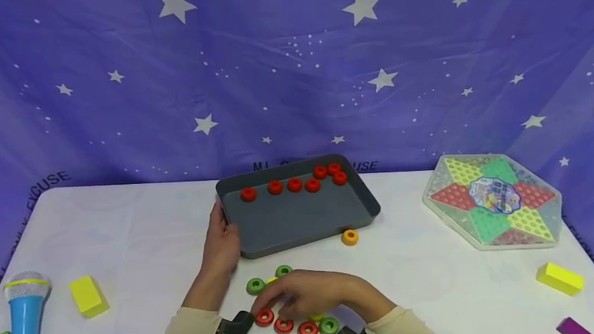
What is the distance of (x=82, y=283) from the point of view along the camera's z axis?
512 millimetres

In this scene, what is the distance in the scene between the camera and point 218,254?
1.633 feet

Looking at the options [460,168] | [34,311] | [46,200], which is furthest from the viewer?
[460,168]

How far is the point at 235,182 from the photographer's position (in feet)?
2.274

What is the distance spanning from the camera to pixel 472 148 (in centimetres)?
74.5

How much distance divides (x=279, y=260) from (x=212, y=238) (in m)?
0.126

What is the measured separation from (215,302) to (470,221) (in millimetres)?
489

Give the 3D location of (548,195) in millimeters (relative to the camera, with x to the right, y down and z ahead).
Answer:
(520, 64, 696)

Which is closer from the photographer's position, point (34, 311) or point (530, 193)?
point (34, 311)

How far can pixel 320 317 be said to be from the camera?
0.497 meters

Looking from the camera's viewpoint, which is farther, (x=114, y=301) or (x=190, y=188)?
(x=190, y=188)

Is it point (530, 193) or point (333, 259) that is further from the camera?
point (530, 193)

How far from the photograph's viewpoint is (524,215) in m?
0.653

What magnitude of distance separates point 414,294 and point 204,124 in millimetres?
477

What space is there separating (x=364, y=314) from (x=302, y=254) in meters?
0.197

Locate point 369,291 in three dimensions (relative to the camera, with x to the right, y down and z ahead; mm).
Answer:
(93, 177, 429)

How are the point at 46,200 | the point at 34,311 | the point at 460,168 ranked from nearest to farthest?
the point at 34,311, the point at 46,200, the point at 460,168

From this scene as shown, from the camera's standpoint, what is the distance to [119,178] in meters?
0.716

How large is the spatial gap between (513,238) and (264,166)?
50.9cm

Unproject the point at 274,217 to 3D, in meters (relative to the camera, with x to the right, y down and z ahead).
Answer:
(-0.041, 0.104, 0.643)

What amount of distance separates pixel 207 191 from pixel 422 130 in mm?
440

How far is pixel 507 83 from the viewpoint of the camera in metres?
0.605

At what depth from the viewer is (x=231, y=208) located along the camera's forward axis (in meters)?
0.662
